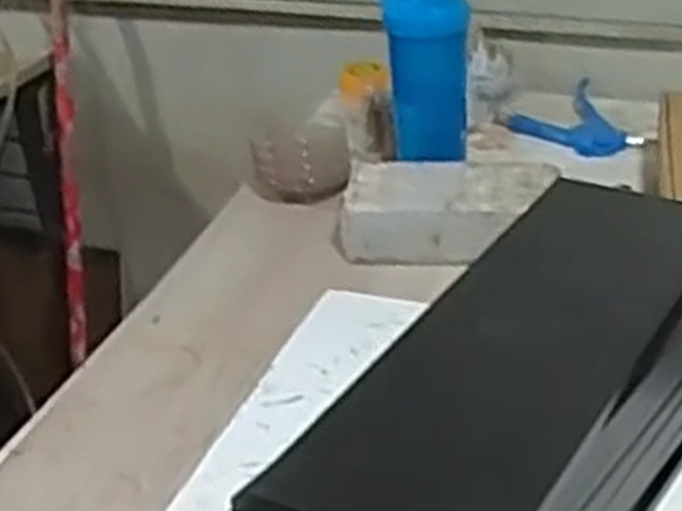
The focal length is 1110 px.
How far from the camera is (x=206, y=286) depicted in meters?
1.066

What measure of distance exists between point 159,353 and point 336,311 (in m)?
0.158

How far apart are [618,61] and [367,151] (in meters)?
0.364

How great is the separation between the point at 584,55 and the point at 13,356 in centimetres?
118.6

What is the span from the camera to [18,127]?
5.572 feet

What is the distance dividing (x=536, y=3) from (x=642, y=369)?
2.887ft

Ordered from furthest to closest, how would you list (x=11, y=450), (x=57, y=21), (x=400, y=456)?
(x=57, y=21) > (x=11, y=450) > (x=400, y=456)

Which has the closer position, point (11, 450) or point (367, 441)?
point (367, 441)

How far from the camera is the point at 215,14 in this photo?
1.668 meters

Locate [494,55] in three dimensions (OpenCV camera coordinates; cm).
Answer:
(19.4, -25.2, 140.3)

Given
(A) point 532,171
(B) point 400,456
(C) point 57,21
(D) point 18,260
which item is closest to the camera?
(B) point 400,456

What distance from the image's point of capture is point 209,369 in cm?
94.9

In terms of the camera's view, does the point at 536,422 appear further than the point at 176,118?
No

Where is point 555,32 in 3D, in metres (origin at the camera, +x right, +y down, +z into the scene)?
(0.278, -0.289, 1.429)

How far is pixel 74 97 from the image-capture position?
5.737 feet

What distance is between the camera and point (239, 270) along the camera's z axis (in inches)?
42.58

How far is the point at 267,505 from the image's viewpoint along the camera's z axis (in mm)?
563

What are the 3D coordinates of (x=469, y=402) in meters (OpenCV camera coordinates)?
(0.072, 0.083, 0.621)

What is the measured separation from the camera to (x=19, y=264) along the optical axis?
2.022 metres

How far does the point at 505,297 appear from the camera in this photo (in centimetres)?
69.7

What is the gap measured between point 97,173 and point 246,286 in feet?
2.830

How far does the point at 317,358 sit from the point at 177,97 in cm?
88.8

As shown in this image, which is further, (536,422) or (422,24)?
(422,24)
